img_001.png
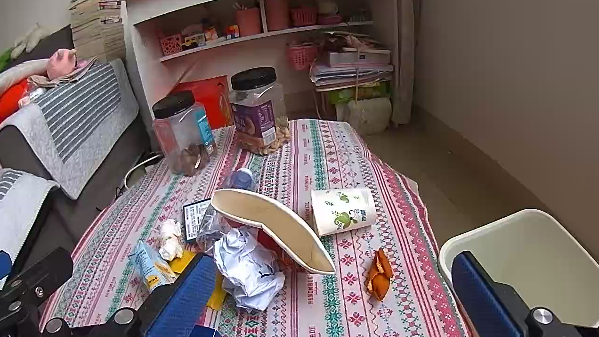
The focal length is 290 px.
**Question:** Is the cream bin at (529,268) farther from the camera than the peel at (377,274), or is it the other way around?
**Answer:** The cream bin

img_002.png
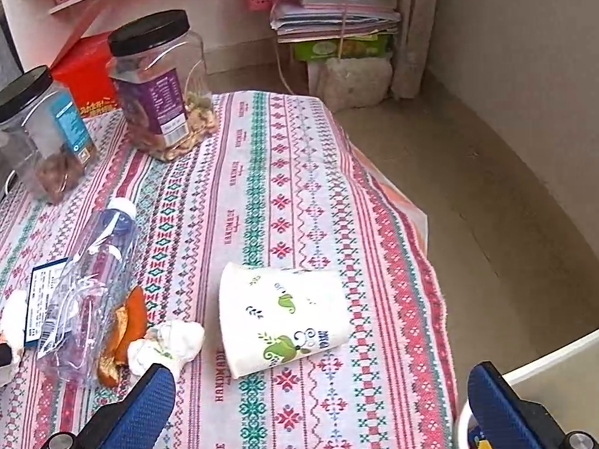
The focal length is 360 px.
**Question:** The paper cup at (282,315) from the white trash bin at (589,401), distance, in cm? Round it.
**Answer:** 36 centimeters

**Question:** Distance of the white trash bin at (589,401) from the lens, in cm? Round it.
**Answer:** 31 centimeters

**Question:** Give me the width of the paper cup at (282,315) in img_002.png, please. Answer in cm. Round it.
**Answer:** 8 centimeters

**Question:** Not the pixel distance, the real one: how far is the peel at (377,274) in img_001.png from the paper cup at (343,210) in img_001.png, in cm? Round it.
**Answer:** 10 centimeters

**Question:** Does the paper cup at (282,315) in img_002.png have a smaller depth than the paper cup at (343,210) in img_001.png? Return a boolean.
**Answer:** True

